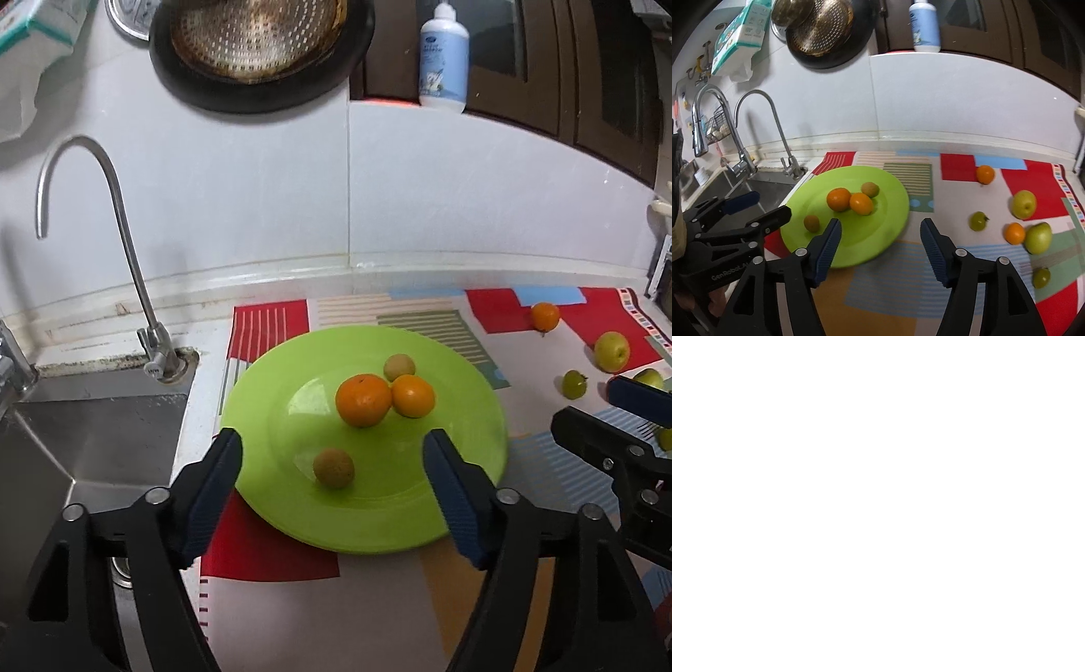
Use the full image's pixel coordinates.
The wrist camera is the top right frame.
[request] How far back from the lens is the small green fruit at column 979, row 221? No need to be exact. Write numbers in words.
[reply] Eight inches.
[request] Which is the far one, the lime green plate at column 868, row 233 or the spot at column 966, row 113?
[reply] The spot at column 966, row 113.
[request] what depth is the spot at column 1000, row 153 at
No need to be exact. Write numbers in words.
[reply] Thirteen inches.
